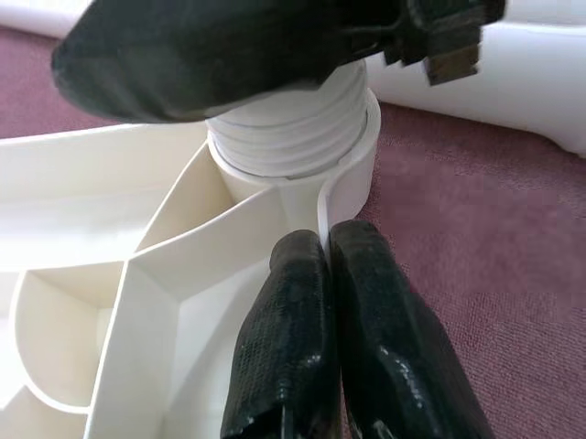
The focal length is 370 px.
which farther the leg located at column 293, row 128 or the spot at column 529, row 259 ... spot at column 529, row 259
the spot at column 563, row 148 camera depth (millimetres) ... 144
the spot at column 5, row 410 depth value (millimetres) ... 118
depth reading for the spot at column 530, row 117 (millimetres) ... 143
